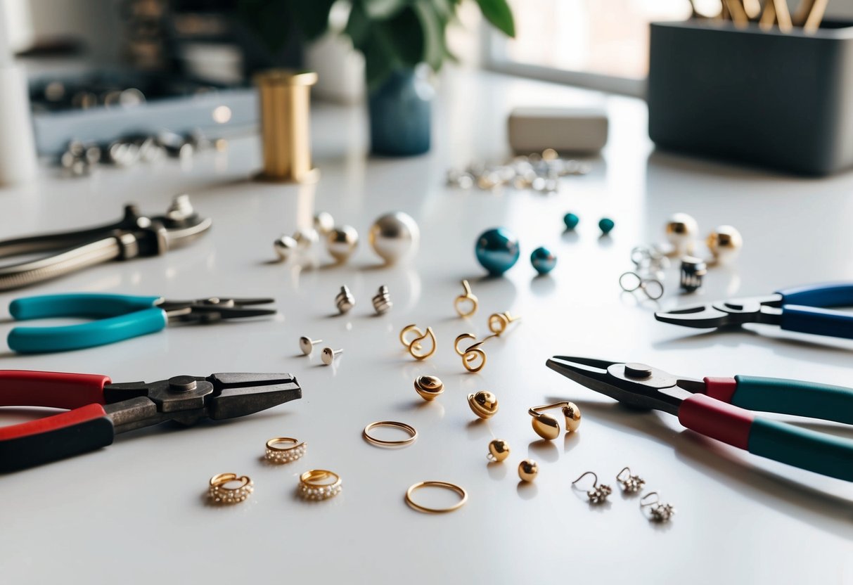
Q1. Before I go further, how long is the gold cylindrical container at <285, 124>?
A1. 7 centimetres

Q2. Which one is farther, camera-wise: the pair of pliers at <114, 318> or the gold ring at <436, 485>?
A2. the pair of pliers

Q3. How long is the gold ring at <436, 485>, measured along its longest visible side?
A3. 2 centimetres

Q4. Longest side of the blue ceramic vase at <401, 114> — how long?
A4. 6 centimetres

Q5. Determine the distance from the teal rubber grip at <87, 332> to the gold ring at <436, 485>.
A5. 19 centimetres

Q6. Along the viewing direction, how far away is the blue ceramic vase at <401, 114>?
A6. 96 centimetres

